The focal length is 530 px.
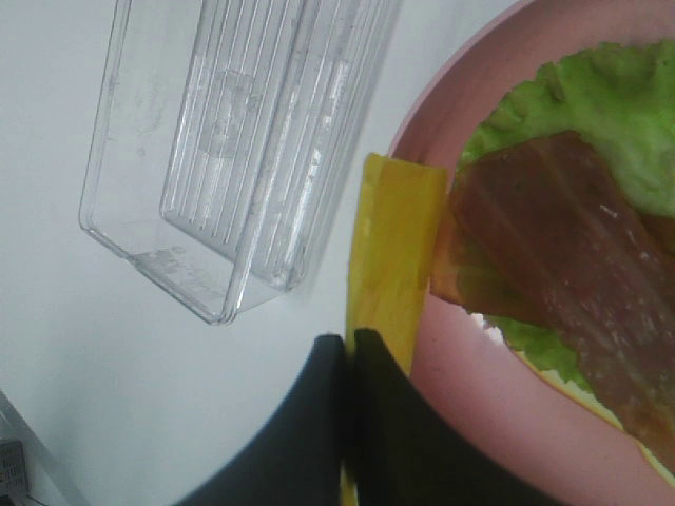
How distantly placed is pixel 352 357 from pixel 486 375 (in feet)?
0.45

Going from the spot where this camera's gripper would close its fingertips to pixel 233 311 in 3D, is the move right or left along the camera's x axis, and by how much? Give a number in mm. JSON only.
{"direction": "left", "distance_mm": 50}

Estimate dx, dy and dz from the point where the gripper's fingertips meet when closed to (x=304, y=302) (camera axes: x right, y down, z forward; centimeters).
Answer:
(-1.8, 0.6, 16.5)

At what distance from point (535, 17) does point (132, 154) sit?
0.825 ft

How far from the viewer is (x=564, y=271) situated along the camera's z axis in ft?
0.58

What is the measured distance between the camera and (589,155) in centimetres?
17.5

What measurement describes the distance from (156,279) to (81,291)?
17.8 cm

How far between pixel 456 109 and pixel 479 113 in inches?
0.41

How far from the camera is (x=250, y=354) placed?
311 millimetres

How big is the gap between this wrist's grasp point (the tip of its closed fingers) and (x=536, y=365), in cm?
9.8

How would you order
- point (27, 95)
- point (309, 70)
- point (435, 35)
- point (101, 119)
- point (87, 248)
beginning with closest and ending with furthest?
point (435, 35) → point (309, 70) → point (101, 119) → point (87, 248) → point (27, 95)

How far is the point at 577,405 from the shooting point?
0.665 ft

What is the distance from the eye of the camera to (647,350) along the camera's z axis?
0.16 meters

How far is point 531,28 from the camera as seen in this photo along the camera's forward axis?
0.19 m

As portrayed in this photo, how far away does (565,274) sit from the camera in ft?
0.58

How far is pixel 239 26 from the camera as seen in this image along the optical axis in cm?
30.2

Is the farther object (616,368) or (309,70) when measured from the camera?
(309,70)

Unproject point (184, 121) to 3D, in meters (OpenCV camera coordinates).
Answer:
(-0.096, -0.070, 0.332)

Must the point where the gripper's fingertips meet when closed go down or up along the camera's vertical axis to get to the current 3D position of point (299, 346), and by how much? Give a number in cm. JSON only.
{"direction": "down", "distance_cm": 3.1}

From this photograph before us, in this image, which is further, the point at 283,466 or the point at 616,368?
the point at 616,368

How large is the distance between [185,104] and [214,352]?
0.511 feet

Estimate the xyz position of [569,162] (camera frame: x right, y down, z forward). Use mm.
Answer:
(77, -24, 178)

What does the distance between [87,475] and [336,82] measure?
1.220ft

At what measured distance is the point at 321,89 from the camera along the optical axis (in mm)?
270

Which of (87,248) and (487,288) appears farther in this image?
(87,248)

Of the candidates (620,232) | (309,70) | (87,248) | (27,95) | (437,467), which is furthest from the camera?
(27,95)

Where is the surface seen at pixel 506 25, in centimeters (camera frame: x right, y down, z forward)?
(6.0, -7.3, 18.7)
